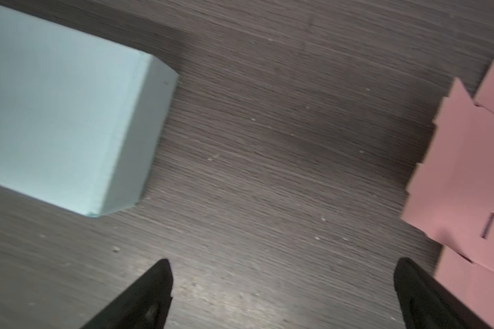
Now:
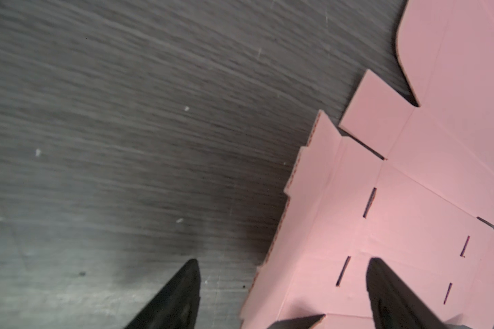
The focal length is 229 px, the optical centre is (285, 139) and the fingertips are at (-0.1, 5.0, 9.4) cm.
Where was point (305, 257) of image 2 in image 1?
[450, 192]
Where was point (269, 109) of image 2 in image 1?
[416, 90]
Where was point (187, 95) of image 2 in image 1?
[368, 82]
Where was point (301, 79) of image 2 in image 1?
[438, 71]
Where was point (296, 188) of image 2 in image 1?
[442, 121]
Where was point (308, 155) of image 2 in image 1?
[449, 104]
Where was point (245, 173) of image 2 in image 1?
[401, 129]
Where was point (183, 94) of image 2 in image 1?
[366, 82]
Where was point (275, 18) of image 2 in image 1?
[418, 37]
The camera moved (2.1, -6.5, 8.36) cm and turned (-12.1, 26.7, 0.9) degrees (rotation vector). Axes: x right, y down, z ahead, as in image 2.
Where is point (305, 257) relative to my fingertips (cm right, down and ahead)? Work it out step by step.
In image 1: (450, 192)
Lens distortion: small
Without the rotation = (450, 192) rotated by (12.1, -26.7, -0.9) degrees = (320, 136)
Parallax in y = 136 - 257 = -121 px
Pixels from centre = 136 - 139 = -3 px
Depth = (focal length · move down - pixels from centre · move ahead) / parallax = (229 · (-6.5) - (-3) · 8.36) / (-121) = (-1488.5 - (-25.08)) / (-121) = -1463.42 / (-121) = 12.1 cm
Right of the camera ≈ 1.0 cm
Down from the camera ≈ 5.9 cm
From the fingertips = (right, down, depth) - fingertips = (1.0, 5.9, 12.1) - (-0.1, 5.0, 9.4) = (1.1, 0.9, 2.7) cm
If I closed now, would that point be between the fingertips? no
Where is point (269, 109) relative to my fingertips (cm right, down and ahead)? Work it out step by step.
In image 1: (416, 90)
Lens distortion: small
Without the rotation = (416, 90) rotated by (12.1, -26.7, -0.9) degrees = (300, 45)
Parallax in y = 45 - 109 = -64 px
Pixels from centre = 45 - 139 = -94 px
Depth = (focal length · move down - pixels from centre · move ahead) / parallax = (229 · (-6.5) - (-94) · 8.36) / (-64) = (-1488.5 - (-785.84)) / (-64) = -702.66 / (-64) = 11.0 cm
Right of the camera = (x - centre x) · depth / focal length = (269 - 285) · 11.0 / 229 = -0.8 cm
Down from the camera = (y - centre y) · depth / focal length = (109 - 139) · 11.0 / 229 = -1.4 cm
From the fingertips = (right, down, depth) - fingertips = (-0.8, -1.4, 11.0) - (-0.1, 5.0, 9.4) = (-0.7, -6.4, 1.6) cm
If I closed now, would that point be between the fingertips? no
